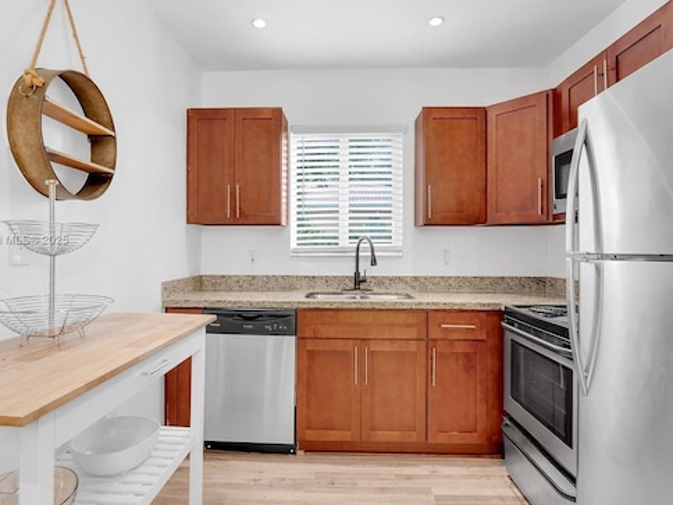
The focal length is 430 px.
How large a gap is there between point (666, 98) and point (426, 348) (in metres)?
1.93

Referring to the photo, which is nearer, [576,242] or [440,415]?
[576,242]

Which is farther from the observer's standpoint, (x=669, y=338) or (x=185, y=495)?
(x=185, y=495)

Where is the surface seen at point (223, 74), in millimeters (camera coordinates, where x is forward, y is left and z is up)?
(3394, 901, 1422)

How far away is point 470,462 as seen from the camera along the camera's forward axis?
104 inches

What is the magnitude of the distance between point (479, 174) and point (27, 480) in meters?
2.86

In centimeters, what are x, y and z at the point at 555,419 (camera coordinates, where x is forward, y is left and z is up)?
(201, -101, -77)

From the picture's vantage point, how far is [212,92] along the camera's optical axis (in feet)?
11.1

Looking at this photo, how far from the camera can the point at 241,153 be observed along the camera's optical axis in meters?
3.05

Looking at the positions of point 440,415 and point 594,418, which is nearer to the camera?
point 594,418

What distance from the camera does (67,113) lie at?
5.39 feet

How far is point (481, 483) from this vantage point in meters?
2.41

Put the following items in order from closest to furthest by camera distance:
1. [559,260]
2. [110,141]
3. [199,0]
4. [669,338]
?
[669,338] < [110,141] < [199,0] < [559,260]

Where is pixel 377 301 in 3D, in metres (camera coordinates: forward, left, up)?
(2.78, -0.26, -0.31)

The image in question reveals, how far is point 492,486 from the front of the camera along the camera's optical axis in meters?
2.39

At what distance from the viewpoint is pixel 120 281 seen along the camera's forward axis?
219cm

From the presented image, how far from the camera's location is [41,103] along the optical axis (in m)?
1.48

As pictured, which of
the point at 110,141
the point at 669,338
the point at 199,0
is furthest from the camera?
the point at 199,0

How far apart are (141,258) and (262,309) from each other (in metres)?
0.77

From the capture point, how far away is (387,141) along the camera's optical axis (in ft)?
11.1

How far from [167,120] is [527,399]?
8.86ft

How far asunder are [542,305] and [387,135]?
5.56 feet

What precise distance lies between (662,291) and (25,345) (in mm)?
1790
